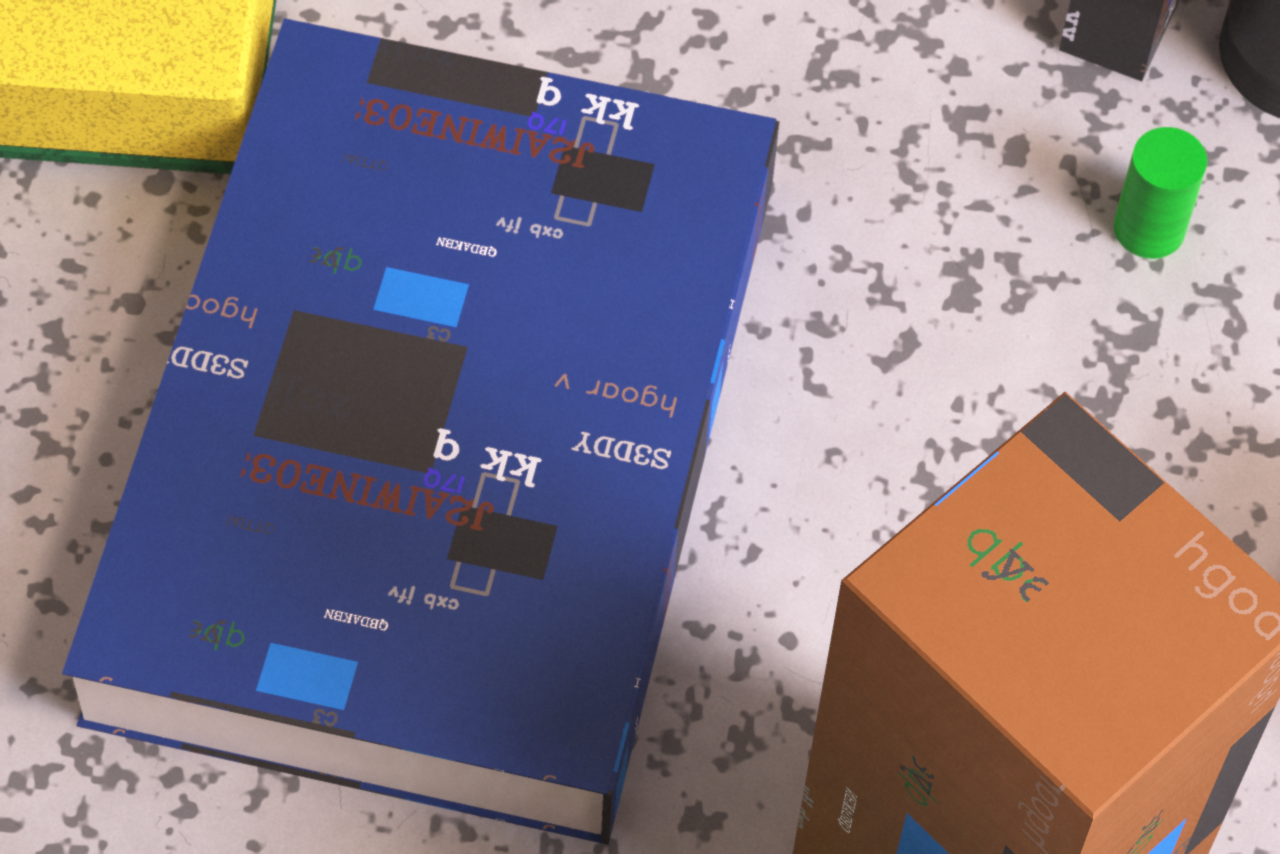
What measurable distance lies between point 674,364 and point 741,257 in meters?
0.039

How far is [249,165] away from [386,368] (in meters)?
0.075

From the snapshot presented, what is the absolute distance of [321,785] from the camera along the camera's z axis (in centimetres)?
91.1

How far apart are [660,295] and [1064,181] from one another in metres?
0.136

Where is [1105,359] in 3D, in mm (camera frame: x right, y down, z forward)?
(130, -19, 980)

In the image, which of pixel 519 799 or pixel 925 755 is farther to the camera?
pixel 519 799

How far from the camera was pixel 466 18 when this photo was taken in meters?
1.030

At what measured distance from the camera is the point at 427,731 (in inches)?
34.75

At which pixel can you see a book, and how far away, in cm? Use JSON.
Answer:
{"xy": [431, 432], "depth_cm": 92.4}

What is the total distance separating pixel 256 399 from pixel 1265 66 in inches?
12.10

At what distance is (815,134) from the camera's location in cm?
101.3

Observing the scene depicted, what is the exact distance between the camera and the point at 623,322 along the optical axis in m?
0.942

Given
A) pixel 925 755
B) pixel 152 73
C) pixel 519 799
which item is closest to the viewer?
pixel 925 755

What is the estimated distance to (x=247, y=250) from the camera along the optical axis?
0.950m

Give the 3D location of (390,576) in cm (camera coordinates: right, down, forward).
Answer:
(-6.4, 3.9, 90.3)

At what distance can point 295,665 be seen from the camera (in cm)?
89.1

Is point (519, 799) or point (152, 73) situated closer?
point (519, 799)

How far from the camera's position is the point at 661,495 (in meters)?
0.917
